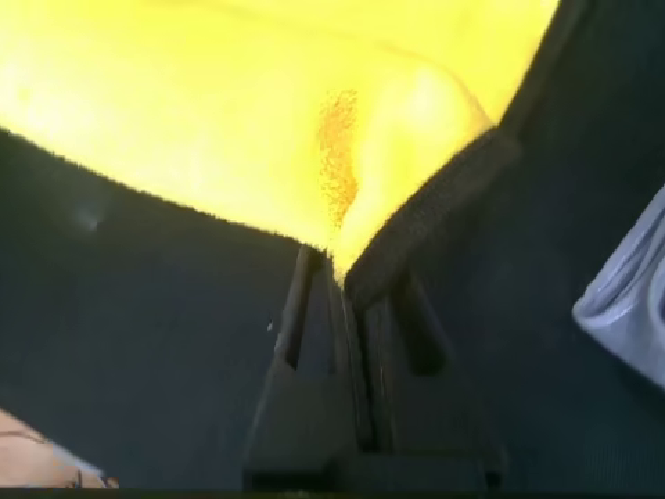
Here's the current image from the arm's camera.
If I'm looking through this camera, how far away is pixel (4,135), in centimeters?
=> 22.6 cm
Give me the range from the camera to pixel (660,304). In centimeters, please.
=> 16.8 cm
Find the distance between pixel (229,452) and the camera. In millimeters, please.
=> 248 mm
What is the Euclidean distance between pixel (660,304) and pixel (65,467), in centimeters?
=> 32.6 cm
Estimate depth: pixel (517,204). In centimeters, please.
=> 20.9 cm
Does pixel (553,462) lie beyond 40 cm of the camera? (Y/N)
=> N
